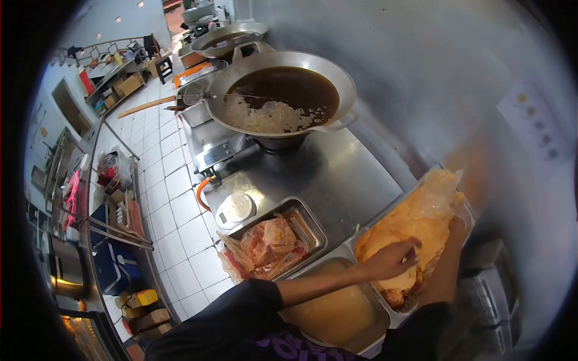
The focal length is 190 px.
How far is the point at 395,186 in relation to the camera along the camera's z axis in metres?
0.73

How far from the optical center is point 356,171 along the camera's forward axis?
74.8 centimetres

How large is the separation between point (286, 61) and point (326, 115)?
34.5 centimetres

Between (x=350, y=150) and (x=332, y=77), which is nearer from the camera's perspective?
(x=332, y=77)

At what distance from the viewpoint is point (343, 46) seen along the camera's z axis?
0.78m

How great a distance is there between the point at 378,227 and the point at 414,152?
40.8cm

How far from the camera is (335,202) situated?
0.69 m

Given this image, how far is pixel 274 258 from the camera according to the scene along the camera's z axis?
0.57 metres

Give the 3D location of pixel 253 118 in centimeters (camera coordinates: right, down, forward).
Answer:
(-16.6, -18.9, 53.5)

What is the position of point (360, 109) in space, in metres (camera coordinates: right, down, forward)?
(0.270, -0.354, 0.864)

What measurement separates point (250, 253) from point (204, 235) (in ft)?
3.49

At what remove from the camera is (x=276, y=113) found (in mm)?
547

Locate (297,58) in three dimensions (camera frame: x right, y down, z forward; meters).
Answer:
(-0.042, -0.511, 0.661)

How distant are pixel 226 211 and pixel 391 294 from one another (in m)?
0.60

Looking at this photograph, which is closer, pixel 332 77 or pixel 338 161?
pixel 332 77

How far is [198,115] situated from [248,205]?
51.0cm

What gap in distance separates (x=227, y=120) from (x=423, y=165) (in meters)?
0.83

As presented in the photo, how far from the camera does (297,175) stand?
2.431 feet

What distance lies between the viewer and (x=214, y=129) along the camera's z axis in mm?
765

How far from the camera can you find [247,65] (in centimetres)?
62.1
